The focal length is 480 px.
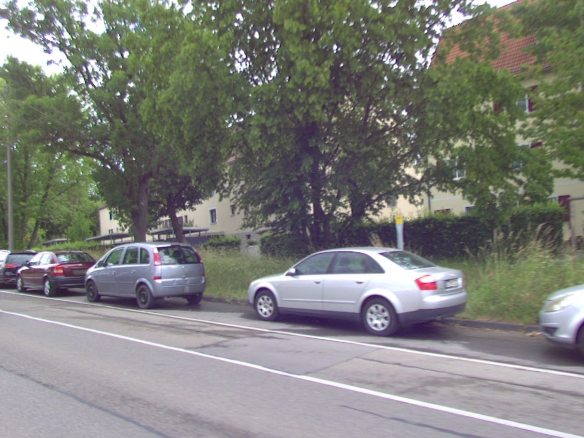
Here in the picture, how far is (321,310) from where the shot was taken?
8563mm

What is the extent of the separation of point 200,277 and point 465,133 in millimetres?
9142

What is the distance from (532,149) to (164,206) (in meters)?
27.4

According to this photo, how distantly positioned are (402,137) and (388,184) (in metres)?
1.86

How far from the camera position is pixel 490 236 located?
19.0 m

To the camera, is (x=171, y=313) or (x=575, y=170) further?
(x=575, y=170)

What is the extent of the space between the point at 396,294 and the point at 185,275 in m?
5.99

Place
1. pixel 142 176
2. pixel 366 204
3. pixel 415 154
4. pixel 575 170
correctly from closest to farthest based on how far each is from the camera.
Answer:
1. pixel 575 170
2. pixel 415 154
3. pixel 366 204
4. pixel 142 176

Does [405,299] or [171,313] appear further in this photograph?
[171,313]

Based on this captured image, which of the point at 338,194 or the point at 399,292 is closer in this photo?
the point at 399,292

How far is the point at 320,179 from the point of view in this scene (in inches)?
624

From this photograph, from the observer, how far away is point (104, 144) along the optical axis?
83.7 ft

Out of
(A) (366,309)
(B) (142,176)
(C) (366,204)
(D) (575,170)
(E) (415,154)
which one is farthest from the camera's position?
(B) (142,176)

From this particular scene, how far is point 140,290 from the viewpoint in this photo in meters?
11.6

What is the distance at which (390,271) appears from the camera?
25.8 ft

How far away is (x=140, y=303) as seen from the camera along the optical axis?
11624mm

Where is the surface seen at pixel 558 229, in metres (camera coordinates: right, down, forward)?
(11.77, 0.44, 21.58)

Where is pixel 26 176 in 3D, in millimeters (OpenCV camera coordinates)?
(-19921, -3056, 36096)

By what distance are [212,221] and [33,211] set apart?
15.6m

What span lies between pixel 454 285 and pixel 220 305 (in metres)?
6.37

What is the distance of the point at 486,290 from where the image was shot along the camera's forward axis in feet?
30.2

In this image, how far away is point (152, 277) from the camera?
11368 millimetres

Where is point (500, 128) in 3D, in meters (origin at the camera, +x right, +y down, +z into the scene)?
(6.68, -2.79, 15.76)
